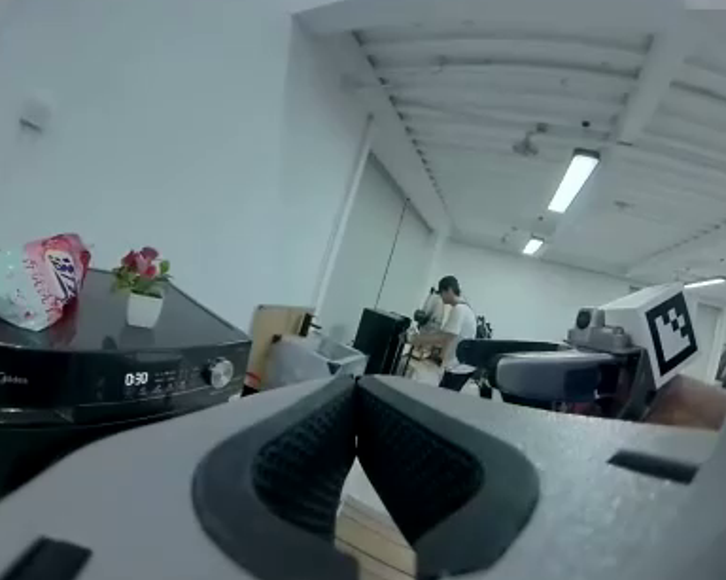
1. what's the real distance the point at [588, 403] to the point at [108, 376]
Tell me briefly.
Around 0.60m, point to point.
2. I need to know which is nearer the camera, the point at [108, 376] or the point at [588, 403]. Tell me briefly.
The point at [588, 403] is the nearer one.
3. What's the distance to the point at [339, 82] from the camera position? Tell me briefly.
Close to 1.72m.
